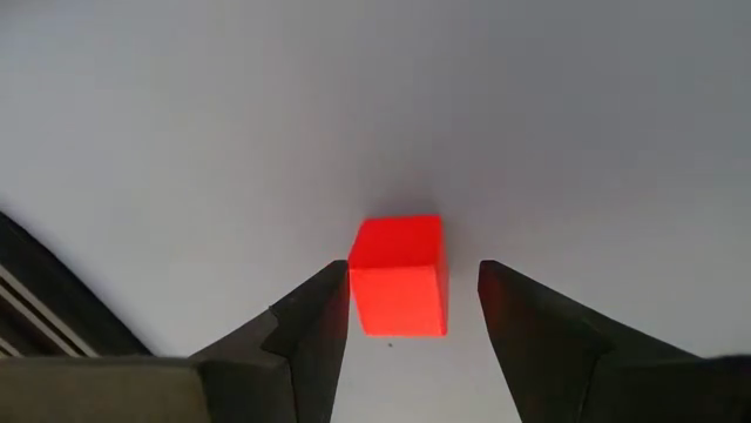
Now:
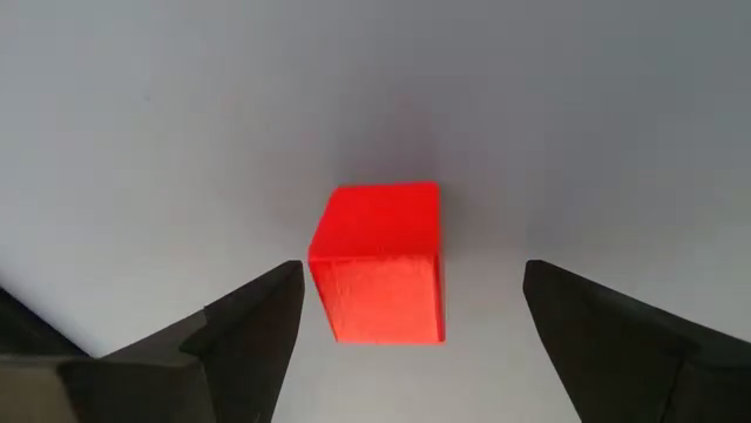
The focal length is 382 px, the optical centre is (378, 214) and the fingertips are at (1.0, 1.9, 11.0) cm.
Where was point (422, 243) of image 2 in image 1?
[427, 258]
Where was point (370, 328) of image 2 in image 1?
[391, 324]
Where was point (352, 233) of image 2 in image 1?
[378, 252]
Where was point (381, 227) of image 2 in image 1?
[399, 248]
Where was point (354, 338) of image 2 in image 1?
[379, 333]
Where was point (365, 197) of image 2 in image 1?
[387, 227]
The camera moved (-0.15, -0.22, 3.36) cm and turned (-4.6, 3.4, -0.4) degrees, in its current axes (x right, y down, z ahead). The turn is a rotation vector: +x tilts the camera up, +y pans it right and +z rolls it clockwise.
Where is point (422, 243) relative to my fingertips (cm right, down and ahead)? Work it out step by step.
Match in image 1: (427, 258)
Lens distortion: small
Corrected for the turn = (427, 258) rotated by (4.6, -3.4, 0.4) degrees = (404, 227)
Parallax in x = 404 - 422 = -18 px
Pixels from centre = 404 - 378 = 26 px
Depth = (focal length * move right - pixels from centre * move ahead) / parallax = (382 * (-0.15) - 26 * 3.36) / (-18) = (-57.3 - 87.36) / (-18) = -144.66 / (-18) = 8.0 cm
Right of the camera = (x - centre x) * depth / focal length = (422 - 378) * 8.0 / 382 = 0.9 cm
Down from the camera = (y - centre y) * depth / focal length = (243 - 214) * 8.0 / 382 = 0.6 cm
From the fingertips = (right, down, depth) - fingertips = (0.9, 0.6, 8.0) - (1.0, 1.9, 11.0) = (-0.1, -1.3, -3.0) cm
Between the fingers? no
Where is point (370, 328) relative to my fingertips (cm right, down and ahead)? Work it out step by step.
Match in image 1: (391, 324)
Lens distortion: small
Corrected for the turn = (391, 324) rotated by (4.6, -3.4, 0.4) degrees = (368, 291)
Parallax in y = 291 - 328 = -37 px
Pixels from centre = 291 - 214 = 77 px
Depth = (focal length * move down - pixels from centre * move ahead) / parallax = (382 * (-0.22) - 77 * 3.36) / (-37) = (-84.04 - 258.72) / (-37) = -342.76 / (-37) = 9.3 cm
Right of the camera = (x - centre x) * depth / focal length = (370 - 378) * 9.3 / 382 = -0.2 cm
Down from the camera = (y - centre y) * depth / focal length = (328 - 214) * 9.3 / 382 = 2.8 cm
From the fingertips = (right, down, depth) - fingertips = (-0.2, 2.8, 9.3) - (1.0, 1.9, 11.0) = (-1.2, 0.9, -1.7) cm
Between the fingers? yes
